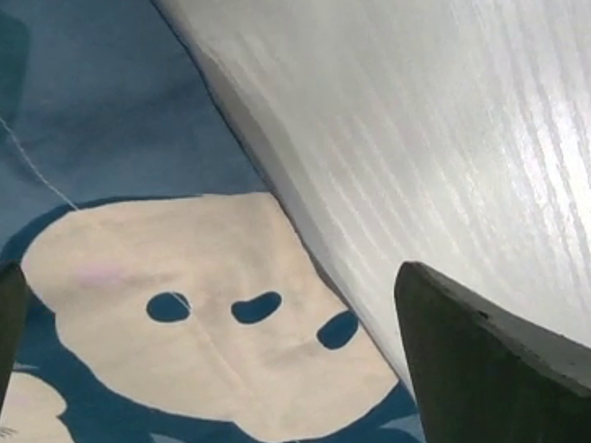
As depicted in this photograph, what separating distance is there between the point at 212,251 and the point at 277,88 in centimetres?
5.5

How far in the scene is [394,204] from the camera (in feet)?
0.556

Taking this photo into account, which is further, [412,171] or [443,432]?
[412,171]

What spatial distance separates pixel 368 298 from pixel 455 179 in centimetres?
5.0

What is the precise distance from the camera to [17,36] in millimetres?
127

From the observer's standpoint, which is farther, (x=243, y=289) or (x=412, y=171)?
(x=243, y=289)

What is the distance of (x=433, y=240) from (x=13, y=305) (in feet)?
0.361

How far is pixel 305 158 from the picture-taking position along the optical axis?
156 millimetres

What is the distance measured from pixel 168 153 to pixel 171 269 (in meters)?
0.043

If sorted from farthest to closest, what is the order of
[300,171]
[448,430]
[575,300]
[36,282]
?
[575,300] > [36,282] > [300,171] > [448,430]

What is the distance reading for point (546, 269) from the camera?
193mm

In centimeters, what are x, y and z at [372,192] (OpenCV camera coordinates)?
(1.9, -0.7, 16.6)

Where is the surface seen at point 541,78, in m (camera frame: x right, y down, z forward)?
(0.054, -0.032, 0.146)

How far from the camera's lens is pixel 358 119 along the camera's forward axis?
0.149 m

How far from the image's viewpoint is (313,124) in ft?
0.490

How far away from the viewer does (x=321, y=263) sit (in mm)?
183

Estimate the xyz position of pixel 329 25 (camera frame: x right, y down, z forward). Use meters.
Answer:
(0.007, -0.041, 0.132)

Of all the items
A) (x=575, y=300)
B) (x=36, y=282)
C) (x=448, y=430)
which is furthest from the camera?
(x=575, y=300)

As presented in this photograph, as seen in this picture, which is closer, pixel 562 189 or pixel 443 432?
pixel 443 432

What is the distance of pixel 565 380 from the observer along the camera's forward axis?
0.087 meters

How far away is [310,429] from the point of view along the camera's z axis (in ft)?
0.831

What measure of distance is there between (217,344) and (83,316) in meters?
0.044

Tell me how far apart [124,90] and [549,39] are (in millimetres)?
92
